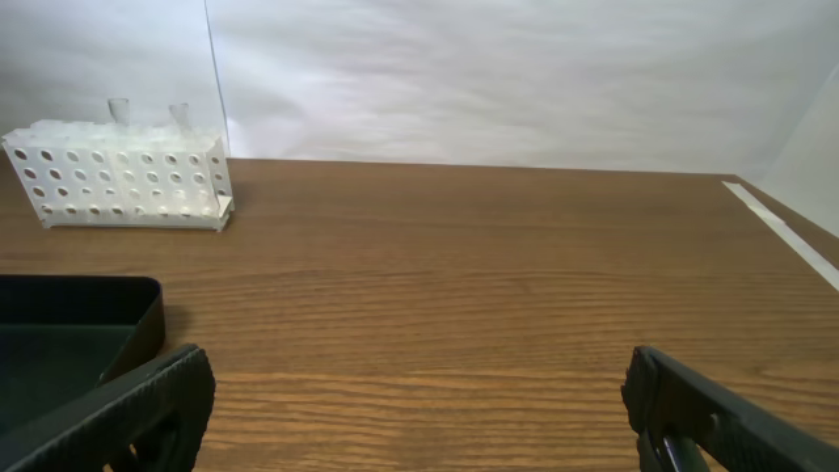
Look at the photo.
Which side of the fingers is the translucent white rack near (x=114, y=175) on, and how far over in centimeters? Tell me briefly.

About 31.4cm to the left.

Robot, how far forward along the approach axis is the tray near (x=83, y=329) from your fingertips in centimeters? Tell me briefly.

14.4cm in the pointing direction.

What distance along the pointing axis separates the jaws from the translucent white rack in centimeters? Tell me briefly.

Approx. 29.0cm.

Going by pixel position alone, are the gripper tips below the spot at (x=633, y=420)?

No.

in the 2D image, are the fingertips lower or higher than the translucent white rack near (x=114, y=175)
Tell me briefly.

The fingertips are lower in the 2D image.

